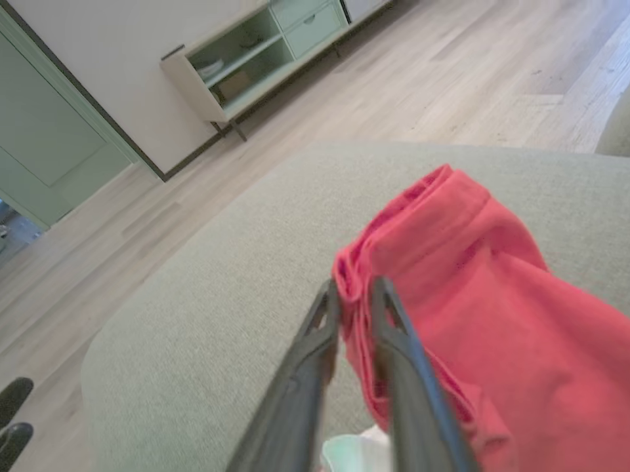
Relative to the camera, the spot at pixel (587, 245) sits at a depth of 18.0 cm.
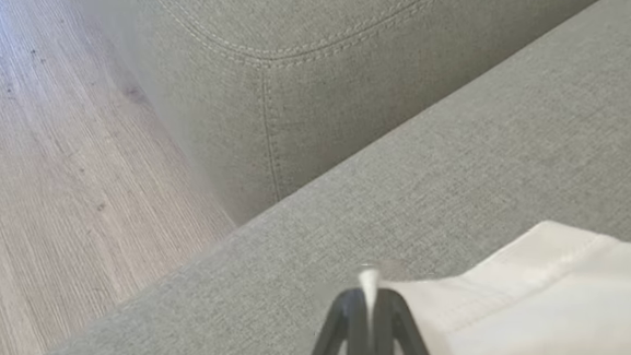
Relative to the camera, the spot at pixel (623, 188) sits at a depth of 21.3 cm.
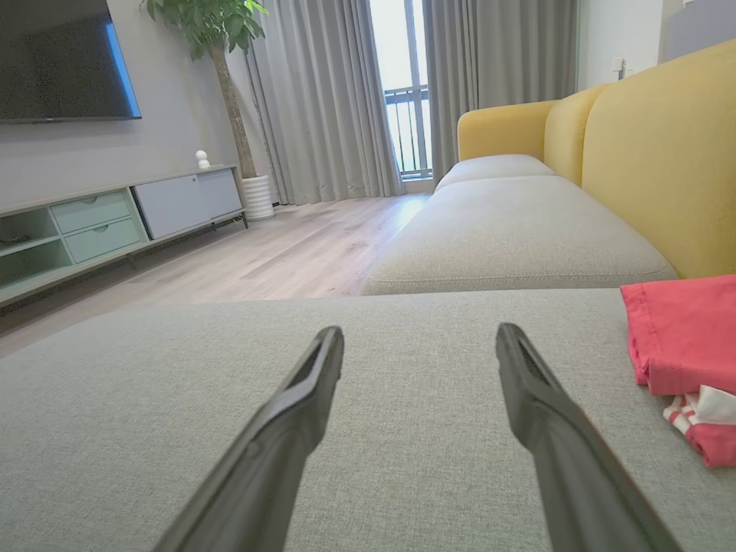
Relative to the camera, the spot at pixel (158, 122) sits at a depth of 288.6 cm.
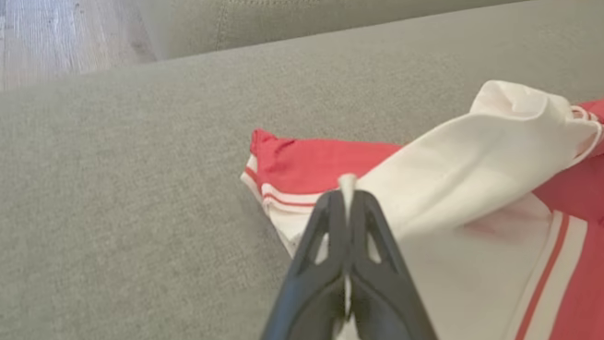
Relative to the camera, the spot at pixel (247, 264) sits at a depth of 21.4 cm.
